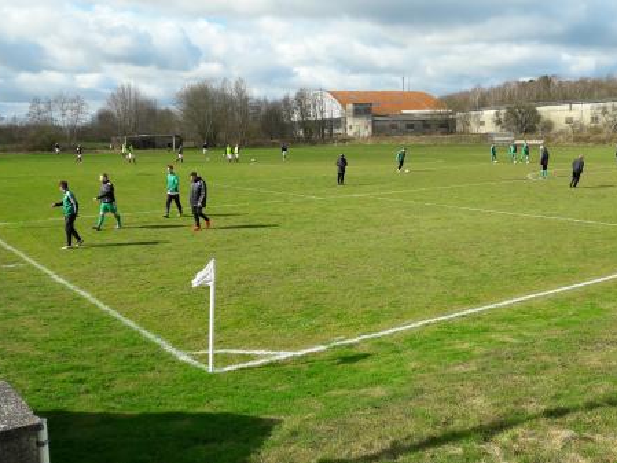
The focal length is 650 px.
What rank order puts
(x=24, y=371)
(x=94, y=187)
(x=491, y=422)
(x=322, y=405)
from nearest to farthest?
1. (x=491, y=422)
2. (x=322, y=405)
3. (x=24, y=371)
4. (x=94, y=187)

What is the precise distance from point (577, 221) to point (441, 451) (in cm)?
1740

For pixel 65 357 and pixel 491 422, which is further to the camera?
pixel 65 357

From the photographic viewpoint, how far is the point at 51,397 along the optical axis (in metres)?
7.66

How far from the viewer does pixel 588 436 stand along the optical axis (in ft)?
18.2

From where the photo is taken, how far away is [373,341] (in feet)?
31.5

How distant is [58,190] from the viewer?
36.0 m

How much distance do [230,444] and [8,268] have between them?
464 inches

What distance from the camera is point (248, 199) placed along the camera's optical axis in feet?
99.2

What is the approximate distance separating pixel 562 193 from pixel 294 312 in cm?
2218

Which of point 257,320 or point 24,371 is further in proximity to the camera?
point 257,320

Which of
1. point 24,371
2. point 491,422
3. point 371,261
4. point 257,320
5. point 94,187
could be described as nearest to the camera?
point 491,422

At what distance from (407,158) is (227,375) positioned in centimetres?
5804

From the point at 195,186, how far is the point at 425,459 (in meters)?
16.6

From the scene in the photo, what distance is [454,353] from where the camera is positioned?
8.59 m

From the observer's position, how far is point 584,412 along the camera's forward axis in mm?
6027

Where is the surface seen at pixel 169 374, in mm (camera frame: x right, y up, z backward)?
(-1778, -1834, -8465)

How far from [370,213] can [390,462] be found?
19.3 metres

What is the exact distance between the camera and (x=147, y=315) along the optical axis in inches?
449

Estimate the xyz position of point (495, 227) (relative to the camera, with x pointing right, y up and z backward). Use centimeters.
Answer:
(589, 13, -2043)

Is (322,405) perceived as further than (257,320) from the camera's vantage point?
No

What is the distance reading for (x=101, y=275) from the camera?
14819 mm

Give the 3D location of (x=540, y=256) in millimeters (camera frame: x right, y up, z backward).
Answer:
(5654, -602, -15750)
